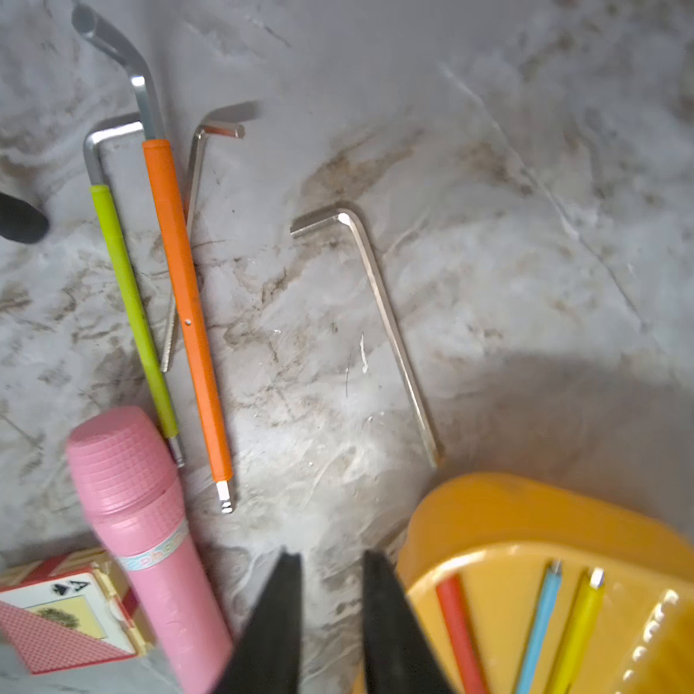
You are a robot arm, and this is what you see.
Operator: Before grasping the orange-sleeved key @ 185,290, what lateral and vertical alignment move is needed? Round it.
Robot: Left: 7 cm, up: 3 cm
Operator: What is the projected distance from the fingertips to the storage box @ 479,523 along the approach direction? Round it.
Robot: 5 cm
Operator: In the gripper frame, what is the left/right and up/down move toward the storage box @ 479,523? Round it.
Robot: Right: 6 cm, down: 4 cm
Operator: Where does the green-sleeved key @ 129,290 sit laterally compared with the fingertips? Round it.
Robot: Left: 10 cm
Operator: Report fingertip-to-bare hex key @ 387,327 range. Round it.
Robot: 11 cm
